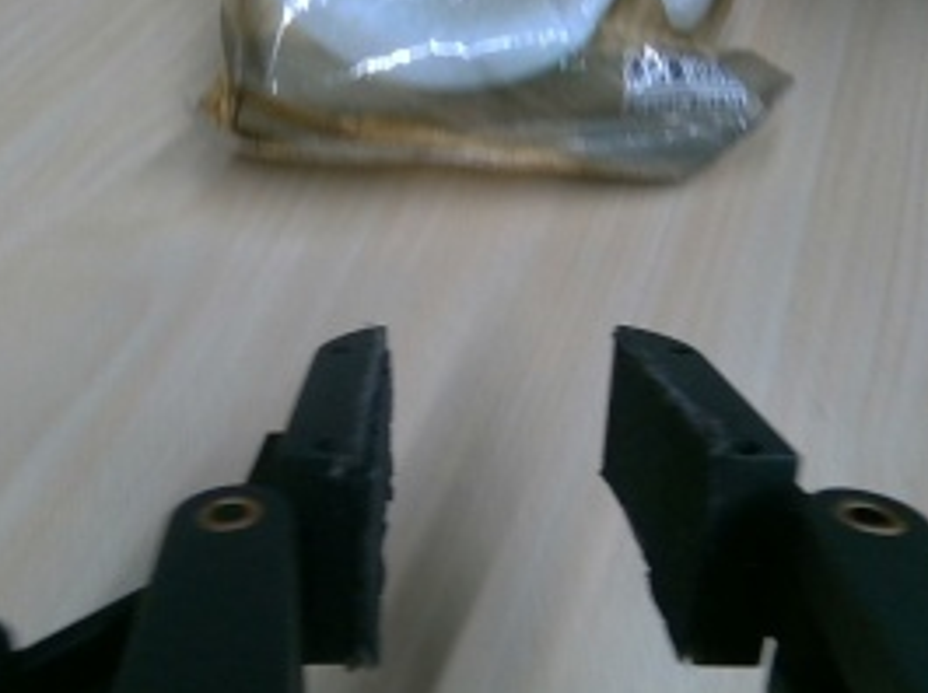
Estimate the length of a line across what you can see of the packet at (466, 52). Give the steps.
Real size ≈ 11.6 cm
Endpoints: (225, 52), (709, 52)
Size in pixels = 709 - 225 = 484 px
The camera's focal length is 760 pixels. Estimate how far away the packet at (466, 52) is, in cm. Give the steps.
Depth = focal length * real size / size in pixels = 760 * 11.6 / 484 = 18.2 cm
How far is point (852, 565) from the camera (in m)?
0.063
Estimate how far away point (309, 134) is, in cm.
16.8
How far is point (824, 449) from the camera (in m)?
0.159
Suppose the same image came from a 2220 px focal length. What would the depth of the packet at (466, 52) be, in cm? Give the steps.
Depth = focal length * real size / size in pixels = 2220 * 11.6 / 484 = 53.2 cm
